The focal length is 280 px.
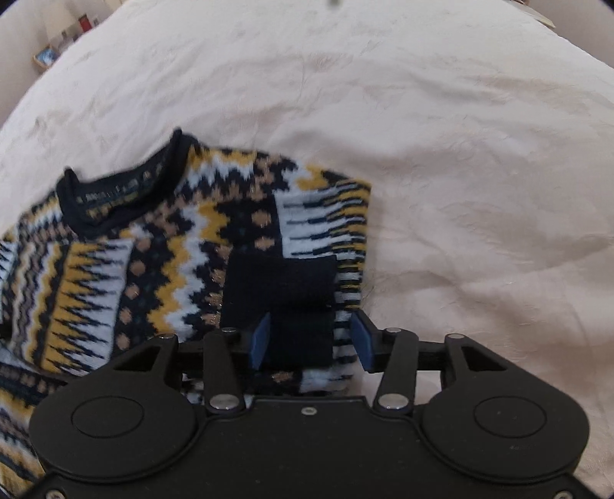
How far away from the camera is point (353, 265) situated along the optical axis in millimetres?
165

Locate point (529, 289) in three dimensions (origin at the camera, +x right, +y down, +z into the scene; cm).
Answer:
(14.3, 2.5, 14.4)

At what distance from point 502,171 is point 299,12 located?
40.0 cm

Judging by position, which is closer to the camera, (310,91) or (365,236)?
(365,236)

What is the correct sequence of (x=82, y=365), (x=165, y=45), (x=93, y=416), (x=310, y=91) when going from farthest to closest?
(x=165, y=45) > (x=310, y=91) > (x=82, y=365) > (x=93, y=416)

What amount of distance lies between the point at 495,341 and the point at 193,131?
297mm

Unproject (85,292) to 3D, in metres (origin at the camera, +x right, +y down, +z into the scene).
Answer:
(-0.172, 0.032, 0.170)

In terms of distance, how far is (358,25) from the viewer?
0.307 meters

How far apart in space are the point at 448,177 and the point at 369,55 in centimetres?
19.2

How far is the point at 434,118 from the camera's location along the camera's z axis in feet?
0.698

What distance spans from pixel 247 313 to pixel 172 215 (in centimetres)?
9.6

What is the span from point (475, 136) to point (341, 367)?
0.203 m

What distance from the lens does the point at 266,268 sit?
169 millimetres

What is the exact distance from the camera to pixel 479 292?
6.10 inches

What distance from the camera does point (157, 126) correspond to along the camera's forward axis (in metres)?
0.254

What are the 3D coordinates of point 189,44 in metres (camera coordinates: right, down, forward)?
(-0.190, -0.329, 0.342)

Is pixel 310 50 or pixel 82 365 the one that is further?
pixel 310 50

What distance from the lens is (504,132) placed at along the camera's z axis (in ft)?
0.618

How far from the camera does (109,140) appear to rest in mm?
263

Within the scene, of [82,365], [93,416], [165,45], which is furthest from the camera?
[165,45]

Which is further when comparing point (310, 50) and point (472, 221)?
point (310, 50)

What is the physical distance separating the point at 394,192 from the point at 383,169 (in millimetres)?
21

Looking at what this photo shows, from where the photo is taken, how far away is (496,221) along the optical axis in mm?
167
